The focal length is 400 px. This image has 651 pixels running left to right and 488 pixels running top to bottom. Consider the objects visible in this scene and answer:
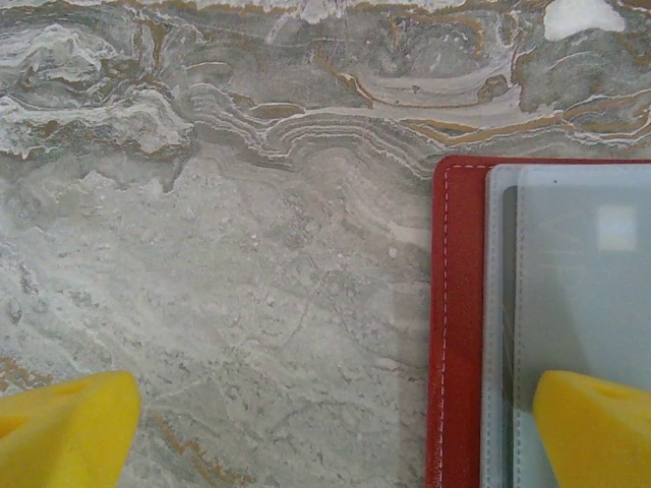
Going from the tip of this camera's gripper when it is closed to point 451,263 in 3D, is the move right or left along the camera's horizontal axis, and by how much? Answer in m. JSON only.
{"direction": "right", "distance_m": 0.032}

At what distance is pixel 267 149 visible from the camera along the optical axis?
123mm

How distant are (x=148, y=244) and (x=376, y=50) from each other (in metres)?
0.094

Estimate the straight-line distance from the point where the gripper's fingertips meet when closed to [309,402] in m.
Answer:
0.020

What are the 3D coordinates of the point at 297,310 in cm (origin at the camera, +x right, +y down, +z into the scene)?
(-0.9, 1.9, 11.4)

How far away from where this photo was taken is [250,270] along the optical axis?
11.8 centimetres

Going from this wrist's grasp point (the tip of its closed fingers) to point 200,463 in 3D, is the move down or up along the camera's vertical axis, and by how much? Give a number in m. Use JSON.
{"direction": "down", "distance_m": 0.026}

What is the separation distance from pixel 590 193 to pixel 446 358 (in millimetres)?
58

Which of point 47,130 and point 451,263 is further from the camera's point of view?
point 47,130

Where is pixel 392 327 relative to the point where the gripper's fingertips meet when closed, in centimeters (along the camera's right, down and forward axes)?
(1.6, -1.2, 1.7)

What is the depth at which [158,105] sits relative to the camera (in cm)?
13.2

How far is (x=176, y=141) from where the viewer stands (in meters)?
0.128

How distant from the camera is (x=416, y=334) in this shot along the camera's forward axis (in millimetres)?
108

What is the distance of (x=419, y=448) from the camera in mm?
104

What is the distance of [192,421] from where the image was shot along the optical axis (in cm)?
11.3

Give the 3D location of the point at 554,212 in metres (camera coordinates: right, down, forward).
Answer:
(0.059, -0.008, 0.105)

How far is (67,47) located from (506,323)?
171 millimetres

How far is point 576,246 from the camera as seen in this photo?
102 millimetres

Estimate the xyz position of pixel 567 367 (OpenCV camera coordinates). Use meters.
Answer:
(0.059, 0.031, 0.098)

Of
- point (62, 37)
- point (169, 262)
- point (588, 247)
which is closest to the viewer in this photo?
point (588, 247)

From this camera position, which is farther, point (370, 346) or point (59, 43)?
point (59, 43)

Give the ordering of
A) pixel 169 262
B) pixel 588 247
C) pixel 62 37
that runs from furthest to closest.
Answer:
pixel 62 37 → pixel 169 262 → pixel 588 247

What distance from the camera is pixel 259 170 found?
0.402 feet

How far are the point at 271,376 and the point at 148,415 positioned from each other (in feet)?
0.127

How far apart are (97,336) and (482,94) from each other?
0.137 metres

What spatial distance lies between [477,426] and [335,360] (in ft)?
0.132
